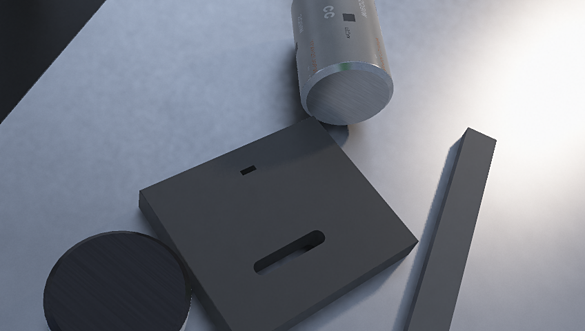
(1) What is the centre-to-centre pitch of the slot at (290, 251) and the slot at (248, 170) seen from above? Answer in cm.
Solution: 7.0
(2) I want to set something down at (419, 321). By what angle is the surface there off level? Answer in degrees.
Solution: 0
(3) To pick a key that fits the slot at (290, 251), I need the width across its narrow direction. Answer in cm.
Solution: 1.1
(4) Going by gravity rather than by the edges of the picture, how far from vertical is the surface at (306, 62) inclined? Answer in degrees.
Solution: 20
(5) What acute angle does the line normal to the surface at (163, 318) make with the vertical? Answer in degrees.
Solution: 0
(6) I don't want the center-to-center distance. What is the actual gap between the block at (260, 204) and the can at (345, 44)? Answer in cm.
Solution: 0.6
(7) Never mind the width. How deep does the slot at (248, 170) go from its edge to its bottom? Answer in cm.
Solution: 0.8
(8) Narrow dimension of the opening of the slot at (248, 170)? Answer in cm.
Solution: 0.4
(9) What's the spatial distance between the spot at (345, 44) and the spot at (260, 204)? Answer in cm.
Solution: 14.1
